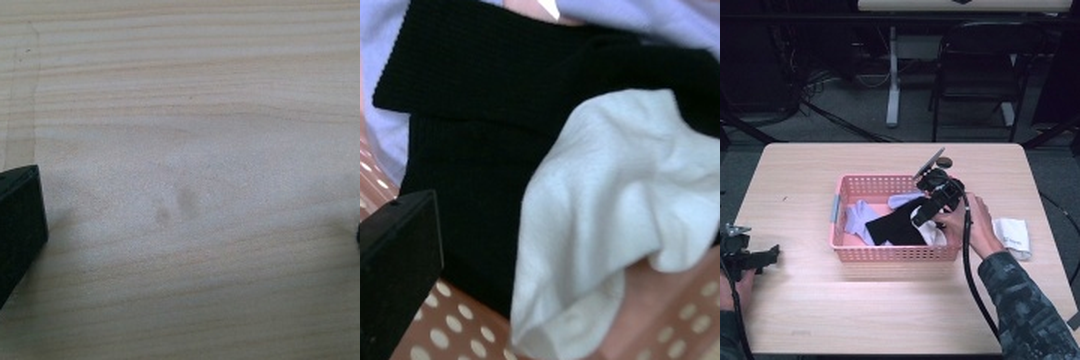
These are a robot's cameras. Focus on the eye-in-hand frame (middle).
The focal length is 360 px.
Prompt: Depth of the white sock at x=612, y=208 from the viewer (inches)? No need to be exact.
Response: 5

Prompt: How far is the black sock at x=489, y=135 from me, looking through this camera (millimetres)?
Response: 168

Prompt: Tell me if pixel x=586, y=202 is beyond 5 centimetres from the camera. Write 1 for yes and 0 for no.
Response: 1

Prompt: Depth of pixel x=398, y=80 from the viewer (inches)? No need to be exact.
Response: 7

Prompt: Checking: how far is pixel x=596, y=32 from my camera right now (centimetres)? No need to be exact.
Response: 19

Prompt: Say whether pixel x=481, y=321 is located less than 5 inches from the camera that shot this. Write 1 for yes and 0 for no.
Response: 0

